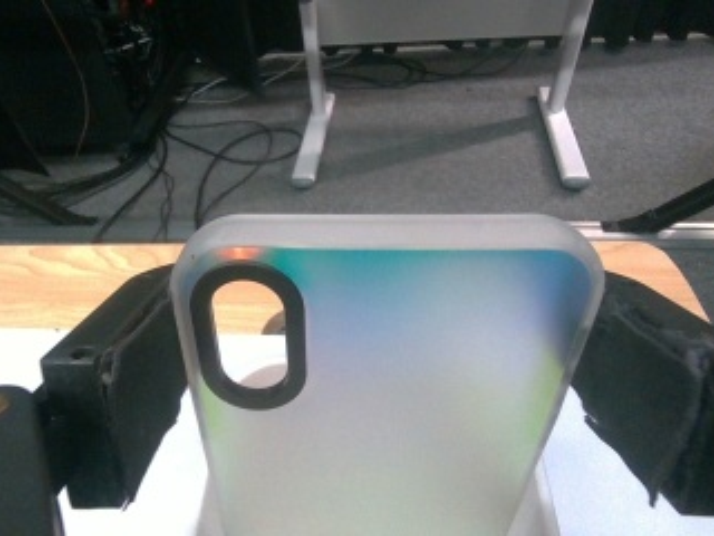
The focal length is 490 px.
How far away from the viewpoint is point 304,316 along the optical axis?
7.3 cm

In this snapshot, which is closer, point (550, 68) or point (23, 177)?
point (23, 177)

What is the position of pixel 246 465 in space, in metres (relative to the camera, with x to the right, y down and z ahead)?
(-0.020, 0.037, 0.088)

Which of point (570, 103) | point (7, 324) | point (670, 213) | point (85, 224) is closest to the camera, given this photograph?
point (7, 324)

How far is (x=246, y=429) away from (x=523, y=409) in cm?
4.8

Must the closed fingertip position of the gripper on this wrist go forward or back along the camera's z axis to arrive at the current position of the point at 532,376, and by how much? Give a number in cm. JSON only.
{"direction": "back", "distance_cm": 3.1}

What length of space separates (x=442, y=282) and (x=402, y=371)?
1.7 centimetres

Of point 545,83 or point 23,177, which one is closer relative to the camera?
point 23,177

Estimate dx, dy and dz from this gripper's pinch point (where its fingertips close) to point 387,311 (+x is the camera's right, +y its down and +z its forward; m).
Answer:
(0.003, 0.000, -0.039)

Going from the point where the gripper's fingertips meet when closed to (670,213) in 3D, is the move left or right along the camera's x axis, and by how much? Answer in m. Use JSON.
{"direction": "right", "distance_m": 0.704}

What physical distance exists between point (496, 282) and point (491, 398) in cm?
2.3

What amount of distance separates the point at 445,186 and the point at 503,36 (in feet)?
1.596

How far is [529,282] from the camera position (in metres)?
0.073

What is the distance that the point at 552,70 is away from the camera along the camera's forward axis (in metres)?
1.777

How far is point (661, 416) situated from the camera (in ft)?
0.243

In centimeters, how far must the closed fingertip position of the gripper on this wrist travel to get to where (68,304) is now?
30.9

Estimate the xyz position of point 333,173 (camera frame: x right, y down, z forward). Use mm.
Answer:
(-73, -287, 1463)

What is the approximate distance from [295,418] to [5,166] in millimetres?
1558

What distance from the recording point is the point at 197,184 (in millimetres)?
1457

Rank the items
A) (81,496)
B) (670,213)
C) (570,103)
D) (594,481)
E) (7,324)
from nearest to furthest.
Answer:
(81,496)
(594,481)
(7,324)
(670,213)
(570,103)

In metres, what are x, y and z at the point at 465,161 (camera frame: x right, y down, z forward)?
(0.318, -0.315, 1.460)

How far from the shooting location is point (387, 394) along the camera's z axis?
0.082m

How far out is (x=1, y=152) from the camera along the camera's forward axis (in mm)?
1230

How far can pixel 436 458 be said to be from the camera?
0.090 m

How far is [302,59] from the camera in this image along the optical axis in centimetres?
193.3

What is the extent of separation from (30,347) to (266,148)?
134.7 cm

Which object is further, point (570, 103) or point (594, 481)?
point (570, 103)
